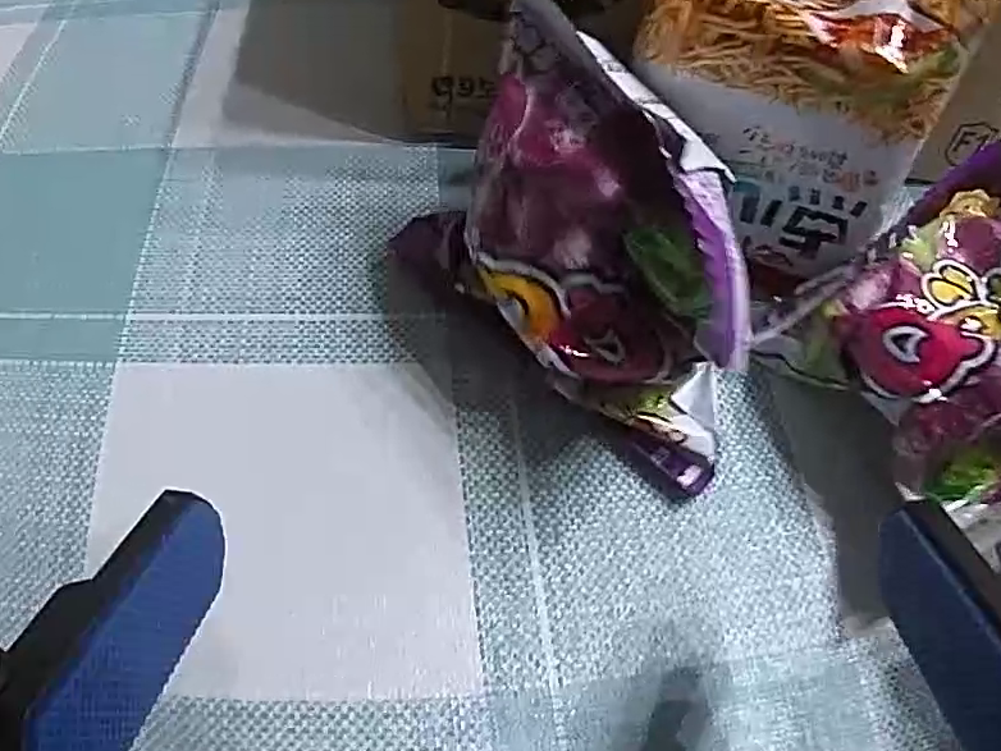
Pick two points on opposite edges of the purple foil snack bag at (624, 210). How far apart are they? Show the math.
Real span ≈ 5.5 cm
Opposite edges: (517, 336), (691, 132)
Span in the image = √((691 - 517)² + (336 - 132)²) = 268 px
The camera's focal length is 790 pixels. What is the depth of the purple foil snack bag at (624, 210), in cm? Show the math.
Depth = focal length · real span / span in the image = 790 · 5.5 / 268 = 16.2 cm
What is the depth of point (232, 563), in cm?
15.4
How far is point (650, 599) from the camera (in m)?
0.164
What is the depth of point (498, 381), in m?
0.196
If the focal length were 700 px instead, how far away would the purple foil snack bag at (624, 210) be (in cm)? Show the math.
Depth = focal length · real span / span in the image = 700 · 5.5 / 268 = 14.4 cm
